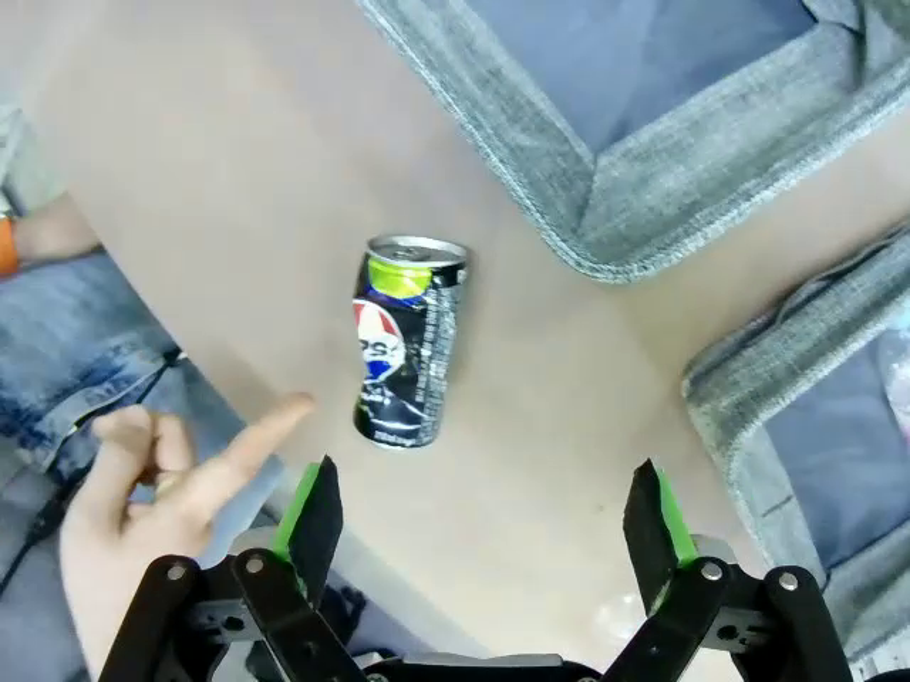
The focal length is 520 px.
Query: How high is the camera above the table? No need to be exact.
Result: 27 cm.
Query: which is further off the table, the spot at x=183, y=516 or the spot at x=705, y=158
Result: The spot at x=183, y=516.
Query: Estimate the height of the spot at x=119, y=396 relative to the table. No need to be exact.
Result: 2 cm.
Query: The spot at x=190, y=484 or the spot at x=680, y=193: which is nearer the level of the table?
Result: The spot at x=680, y=193.
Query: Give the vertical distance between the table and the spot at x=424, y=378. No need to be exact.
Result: 4 cm.
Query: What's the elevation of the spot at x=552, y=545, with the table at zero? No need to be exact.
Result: 0 cm.
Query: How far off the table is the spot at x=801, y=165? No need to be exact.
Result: 8 cm.
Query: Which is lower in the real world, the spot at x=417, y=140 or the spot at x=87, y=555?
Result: The spot at x=417, y=140.
